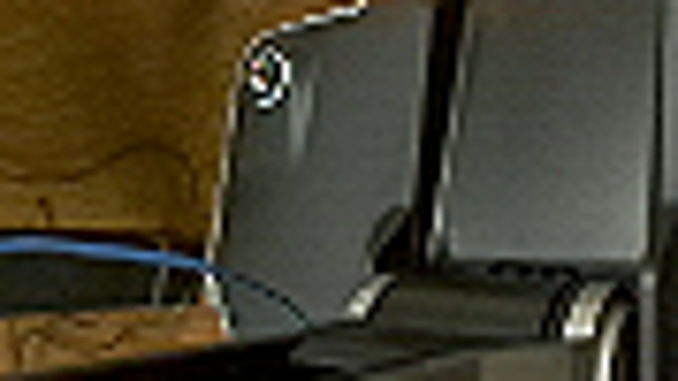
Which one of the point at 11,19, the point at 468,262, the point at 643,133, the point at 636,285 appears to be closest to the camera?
the point at 636,285

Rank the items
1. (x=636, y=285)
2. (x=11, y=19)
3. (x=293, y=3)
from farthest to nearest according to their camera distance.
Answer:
(x=11, y=19) > (x=293, y=3) > (x=636, y=285)

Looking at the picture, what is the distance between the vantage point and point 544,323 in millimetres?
365

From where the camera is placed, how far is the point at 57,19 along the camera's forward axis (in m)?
1.396

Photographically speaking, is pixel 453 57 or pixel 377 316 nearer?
pixel 377 316

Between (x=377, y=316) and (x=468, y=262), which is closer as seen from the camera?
(x=377, y=316)

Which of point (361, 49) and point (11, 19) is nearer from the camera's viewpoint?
point (361, 49)

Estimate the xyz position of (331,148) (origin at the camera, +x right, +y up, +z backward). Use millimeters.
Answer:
(-5, 37, -615)

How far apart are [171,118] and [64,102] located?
0.362 m

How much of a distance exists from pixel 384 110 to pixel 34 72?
1.056 metres

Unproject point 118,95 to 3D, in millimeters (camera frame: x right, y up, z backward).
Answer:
(-357, 157, -1210)

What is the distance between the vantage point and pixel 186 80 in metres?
1.090

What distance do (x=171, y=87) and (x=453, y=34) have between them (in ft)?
2.054

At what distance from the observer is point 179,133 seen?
3.605ft

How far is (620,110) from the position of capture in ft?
1.602

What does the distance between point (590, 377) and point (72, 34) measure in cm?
119.6

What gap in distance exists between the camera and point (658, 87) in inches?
18.58

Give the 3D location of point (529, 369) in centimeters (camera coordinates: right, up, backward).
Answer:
(9.1, -8.6, -31.8)

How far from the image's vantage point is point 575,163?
0.502 metres

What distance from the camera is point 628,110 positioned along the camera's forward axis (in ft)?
1.589

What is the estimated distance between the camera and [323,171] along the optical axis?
615 mm

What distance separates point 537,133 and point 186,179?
0.729 meters

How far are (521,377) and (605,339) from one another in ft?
0.227
